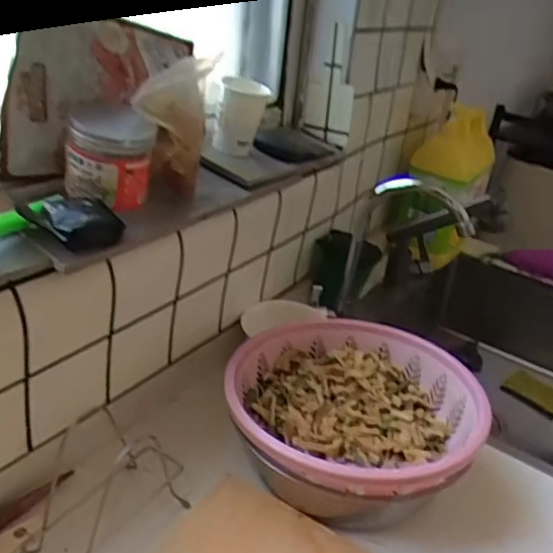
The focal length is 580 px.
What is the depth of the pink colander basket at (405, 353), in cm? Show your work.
Endpoints: (224, 376), (489, 433)
Physical size ~ 30.9 cm
Apparent size = sqrt((489 - 224)**2 + (433 - 376)**2) = 271 px
Depth = focal length * physical size / apparent size = 580 * 30.9 / 271 = 66.1 cm
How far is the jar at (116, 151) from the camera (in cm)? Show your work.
Endpoints: (115, 103), (115, 211)
Physical size ~ 10.8 cm
Apparent size = 211 - 103 = 108 px
Depth = focal length * physical size / apparent size = 580 * 10.8 / 108 = 58.0 cm
